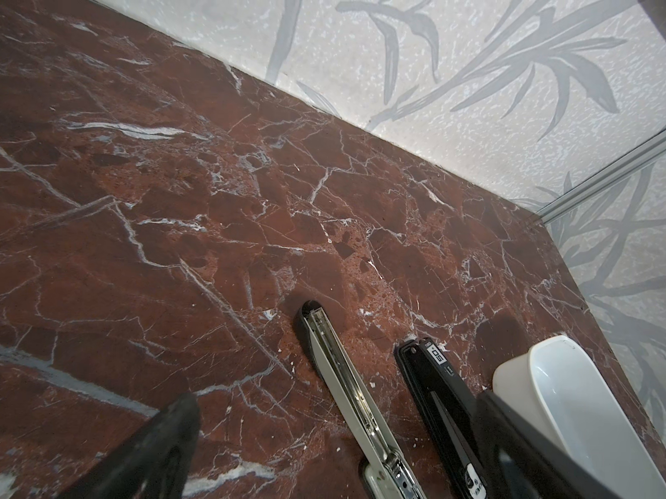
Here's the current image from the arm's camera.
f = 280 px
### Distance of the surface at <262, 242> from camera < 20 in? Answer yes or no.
Yes.

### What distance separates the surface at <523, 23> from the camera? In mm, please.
444 mm.

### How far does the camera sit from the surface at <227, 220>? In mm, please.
296 mm.

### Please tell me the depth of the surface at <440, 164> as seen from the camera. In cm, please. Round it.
65 cm.

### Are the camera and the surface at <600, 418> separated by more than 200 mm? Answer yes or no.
Yes.

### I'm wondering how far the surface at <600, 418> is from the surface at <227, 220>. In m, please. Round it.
0.53 m.

